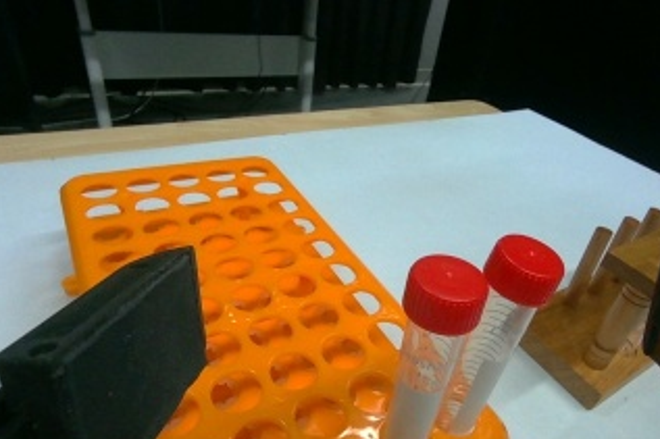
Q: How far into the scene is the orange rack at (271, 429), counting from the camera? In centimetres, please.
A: The depth of the orange rack at (271, 429) is 15.7 cm.
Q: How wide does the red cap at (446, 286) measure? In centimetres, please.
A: To grasp the red cap at (446, 286), the gripper must open about 1.9 cm.
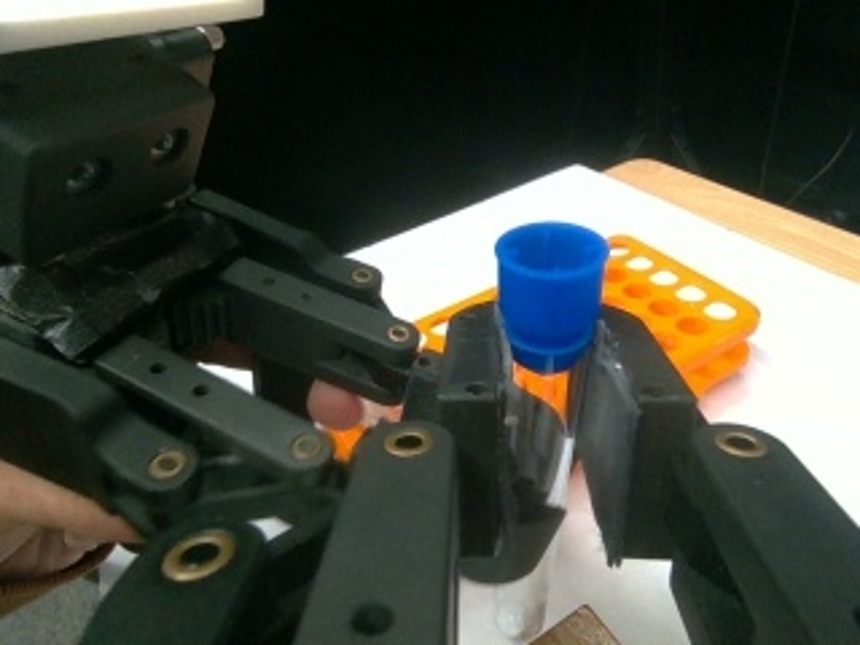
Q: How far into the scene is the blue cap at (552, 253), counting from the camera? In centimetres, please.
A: The depth of the blue cap at (552, 253) is 7.6 cm.
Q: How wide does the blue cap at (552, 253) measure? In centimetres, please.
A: To grasp the blue cap at (552, 253), the gripper must open about 1.3 cm.
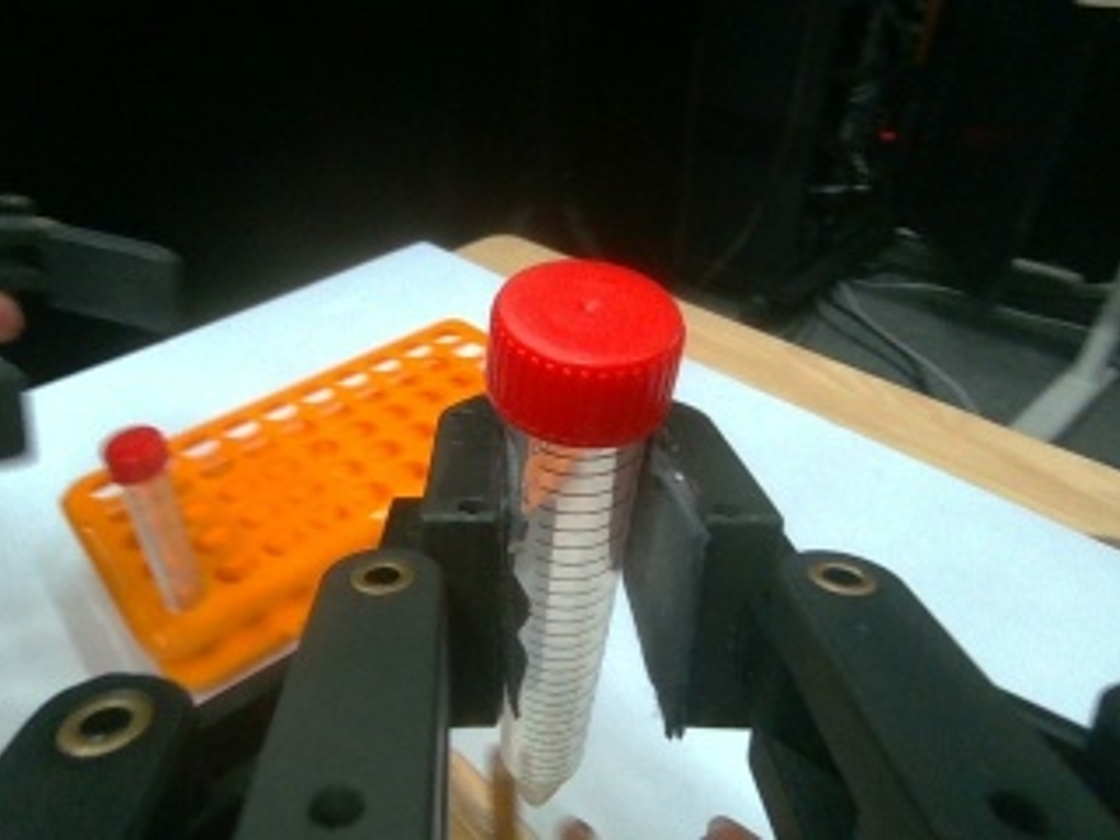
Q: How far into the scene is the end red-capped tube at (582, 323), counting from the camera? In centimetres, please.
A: The depth of the end red-capped tube at (582, 323) is 6.7 cm.
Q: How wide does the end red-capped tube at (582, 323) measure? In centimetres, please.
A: To grasp the end red-capped tube at (582, 323), the gripper must open about 1.7 cm.
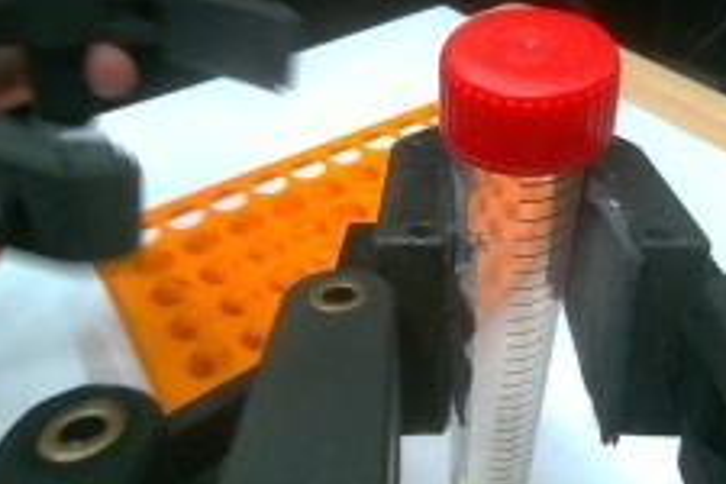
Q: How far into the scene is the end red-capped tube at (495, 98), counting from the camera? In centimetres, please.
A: The depth of the end red-capped tube at (495, 98) is 7.3 cm.
